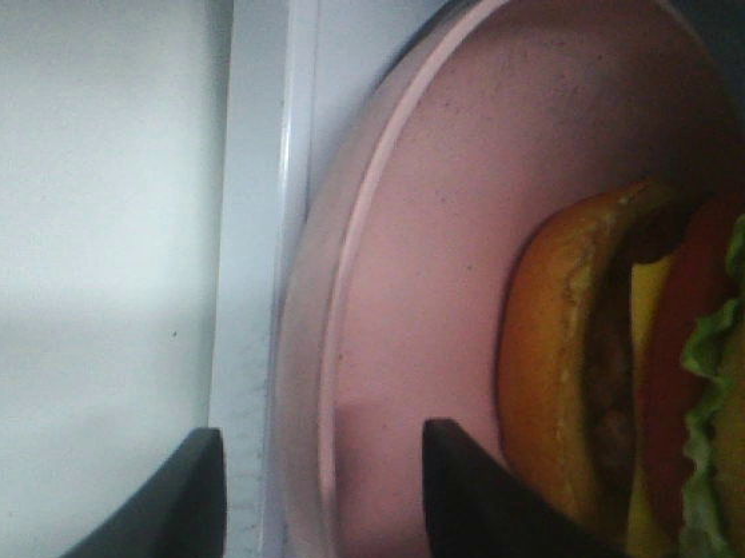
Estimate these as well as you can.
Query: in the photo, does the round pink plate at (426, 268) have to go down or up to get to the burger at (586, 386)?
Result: down
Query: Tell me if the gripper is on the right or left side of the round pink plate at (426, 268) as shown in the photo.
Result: left
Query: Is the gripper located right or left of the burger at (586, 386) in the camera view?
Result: left
